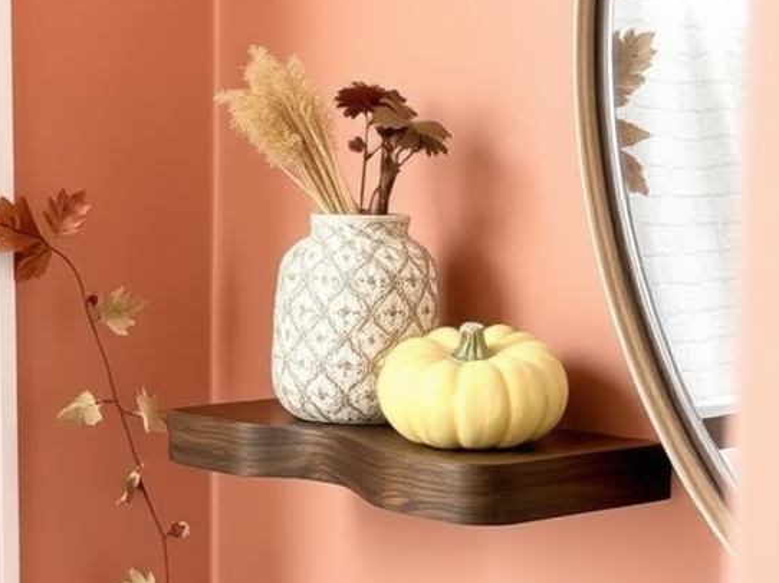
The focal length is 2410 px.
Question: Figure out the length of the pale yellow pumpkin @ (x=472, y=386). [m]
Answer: 0.10 m.

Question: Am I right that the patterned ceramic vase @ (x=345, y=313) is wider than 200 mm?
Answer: No.

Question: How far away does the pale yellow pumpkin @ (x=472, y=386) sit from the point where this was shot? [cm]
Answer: 128 cm.

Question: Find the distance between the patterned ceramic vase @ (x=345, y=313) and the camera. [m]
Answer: 1.35 m.

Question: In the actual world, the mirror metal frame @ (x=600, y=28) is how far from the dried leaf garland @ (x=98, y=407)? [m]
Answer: 0.43 m.

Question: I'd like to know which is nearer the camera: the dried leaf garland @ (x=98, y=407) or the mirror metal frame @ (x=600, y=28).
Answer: The mirror metal frame.

